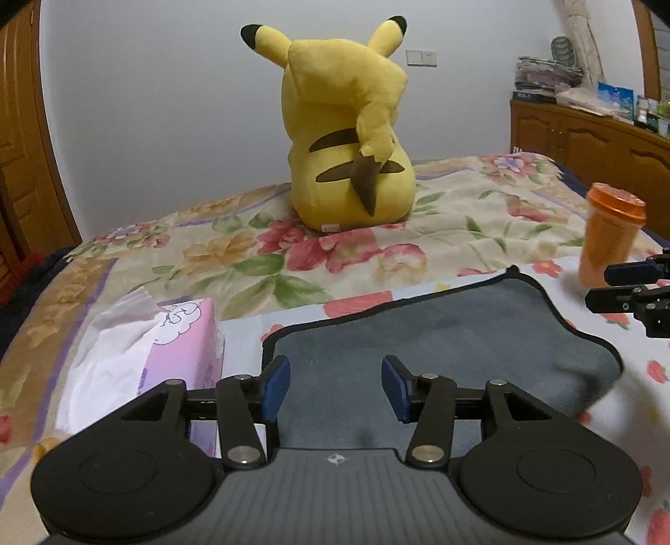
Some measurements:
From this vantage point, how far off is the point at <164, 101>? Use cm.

109.1 centimetres.

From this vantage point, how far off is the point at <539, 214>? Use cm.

55.1 centimetres.

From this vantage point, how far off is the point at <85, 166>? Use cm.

111.8 centimetres.

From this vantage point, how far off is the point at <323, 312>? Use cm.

32.8 centimetres.

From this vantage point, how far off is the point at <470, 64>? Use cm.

125.5 centimetres.

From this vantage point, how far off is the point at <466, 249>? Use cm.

44.9 centimetres.

